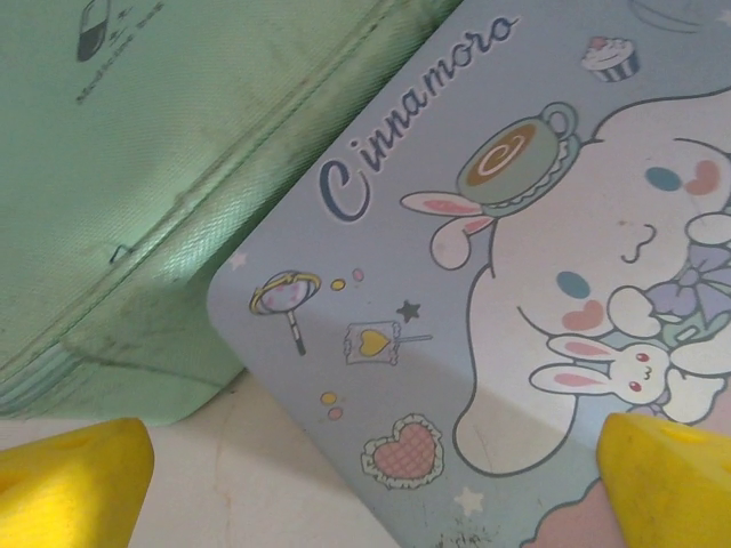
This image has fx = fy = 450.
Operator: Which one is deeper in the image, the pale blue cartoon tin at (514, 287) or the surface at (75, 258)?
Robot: The farther one is the surface at (75, 258).
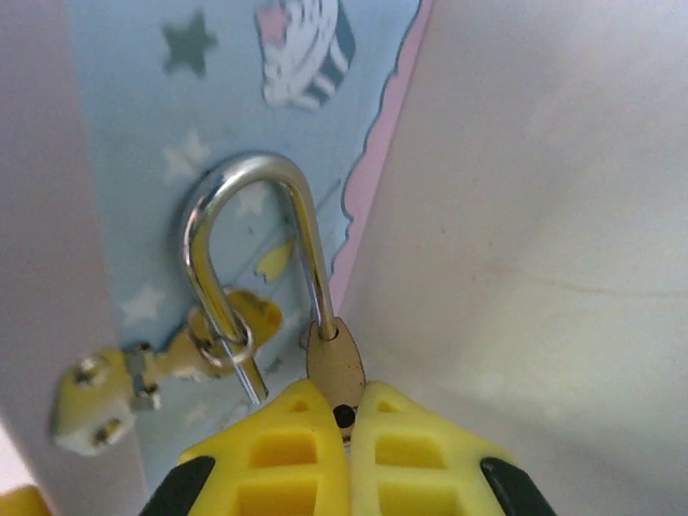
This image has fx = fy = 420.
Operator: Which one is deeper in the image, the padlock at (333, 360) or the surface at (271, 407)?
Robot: The farther one is the padlock at (333, 360).
